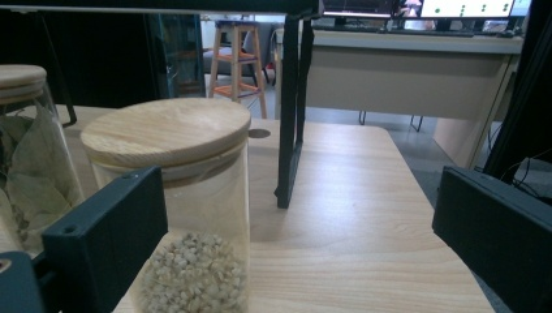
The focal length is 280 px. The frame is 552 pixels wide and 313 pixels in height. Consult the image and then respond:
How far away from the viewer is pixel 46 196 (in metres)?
0.217

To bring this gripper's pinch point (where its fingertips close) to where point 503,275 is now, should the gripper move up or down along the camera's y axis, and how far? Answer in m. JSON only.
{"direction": "down", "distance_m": 0.023}

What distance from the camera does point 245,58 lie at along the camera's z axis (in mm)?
2028

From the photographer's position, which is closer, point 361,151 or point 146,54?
point 361,151

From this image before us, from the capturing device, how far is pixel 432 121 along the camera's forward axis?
8.013ft

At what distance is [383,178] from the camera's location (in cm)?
37.4

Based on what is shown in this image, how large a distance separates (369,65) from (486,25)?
819 millimetres

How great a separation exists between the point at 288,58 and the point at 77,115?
542 millimetres

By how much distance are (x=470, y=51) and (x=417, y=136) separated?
0.907 m

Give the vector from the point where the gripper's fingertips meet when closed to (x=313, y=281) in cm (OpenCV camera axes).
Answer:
(2.0, 9.1, 11.1)

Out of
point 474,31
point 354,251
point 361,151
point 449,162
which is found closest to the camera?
point 354,251

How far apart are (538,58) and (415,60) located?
50.5cm

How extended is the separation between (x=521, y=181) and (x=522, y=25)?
2.777 ft

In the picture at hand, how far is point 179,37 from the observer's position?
169.6 cm

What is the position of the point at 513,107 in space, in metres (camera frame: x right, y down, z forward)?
(0.935, -0.195, 1.109)

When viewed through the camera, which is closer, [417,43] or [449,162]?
[417,43]

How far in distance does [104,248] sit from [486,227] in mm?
94

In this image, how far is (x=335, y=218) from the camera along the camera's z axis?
11.62 inches

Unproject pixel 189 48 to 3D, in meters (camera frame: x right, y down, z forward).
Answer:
(-0.569, -0.710, 1.859)

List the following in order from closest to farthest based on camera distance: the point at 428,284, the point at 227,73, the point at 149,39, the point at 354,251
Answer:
the point at 428,284 → the point at 354,251 → the point at 149,39 → the point at 227,73

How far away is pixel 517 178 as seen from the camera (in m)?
1.558

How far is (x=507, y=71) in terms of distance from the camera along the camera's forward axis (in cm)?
137.3

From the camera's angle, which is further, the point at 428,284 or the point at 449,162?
the point at 449,162

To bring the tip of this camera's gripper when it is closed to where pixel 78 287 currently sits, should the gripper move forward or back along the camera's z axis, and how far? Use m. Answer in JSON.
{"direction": "back", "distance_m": 0.055}

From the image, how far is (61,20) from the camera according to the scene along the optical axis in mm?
1257

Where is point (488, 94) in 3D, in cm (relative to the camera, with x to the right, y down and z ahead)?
(109.4, -32.2, 144.9)

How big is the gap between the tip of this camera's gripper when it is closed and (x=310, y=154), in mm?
324
